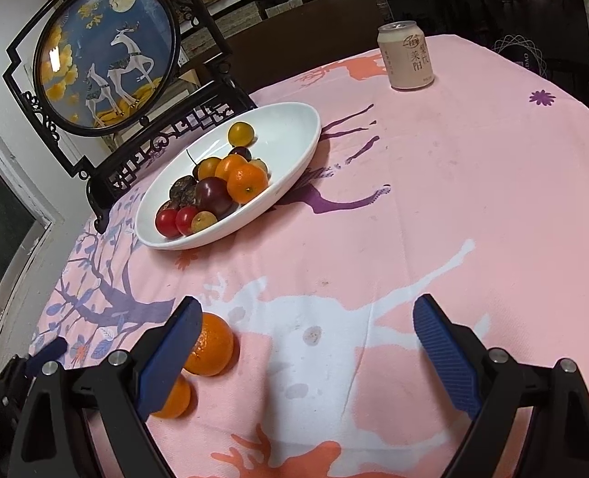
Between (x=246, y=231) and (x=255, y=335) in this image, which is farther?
(x=246, y=231)

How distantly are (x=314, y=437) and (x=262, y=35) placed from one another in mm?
1228

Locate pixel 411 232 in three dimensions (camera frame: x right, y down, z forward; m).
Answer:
(0.080, -0.004, 0.182)

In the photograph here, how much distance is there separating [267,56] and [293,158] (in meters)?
0.96

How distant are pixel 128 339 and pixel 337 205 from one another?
0.788 ft

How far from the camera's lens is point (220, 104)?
1.549 ft

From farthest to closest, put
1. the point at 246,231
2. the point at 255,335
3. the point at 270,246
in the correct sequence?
the point at 246,231
the point at 270,246
the point at 255,335

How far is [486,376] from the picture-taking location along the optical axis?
0.205ft

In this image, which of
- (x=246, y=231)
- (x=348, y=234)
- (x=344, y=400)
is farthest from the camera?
(x=246, y=231)

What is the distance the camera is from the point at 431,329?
0.10 m

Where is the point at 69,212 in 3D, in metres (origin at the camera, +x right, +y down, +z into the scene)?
(-1.135, -0.108, 1.070)

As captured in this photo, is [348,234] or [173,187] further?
[173,187]

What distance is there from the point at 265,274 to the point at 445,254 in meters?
0.13

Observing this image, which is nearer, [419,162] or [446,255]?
[446,255]

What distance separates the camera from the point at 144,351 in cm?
7.7

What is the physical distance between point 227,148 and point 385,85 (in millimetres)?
253

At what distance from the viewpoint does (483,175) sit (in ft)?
0.59

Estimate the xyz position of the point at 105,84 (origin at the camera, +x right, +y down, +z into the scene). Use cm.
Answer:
(-35.1, -27.1, 36.6)

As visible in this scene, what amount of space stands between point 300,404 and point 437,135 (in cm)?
25.2

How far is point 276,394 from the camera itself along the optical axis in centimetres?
15.1

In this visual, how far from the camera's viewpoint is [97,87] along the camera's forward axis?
1.190 ft

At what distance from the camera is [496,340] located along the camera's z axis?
0.11m

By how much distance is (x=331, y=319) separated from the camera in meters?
0.17
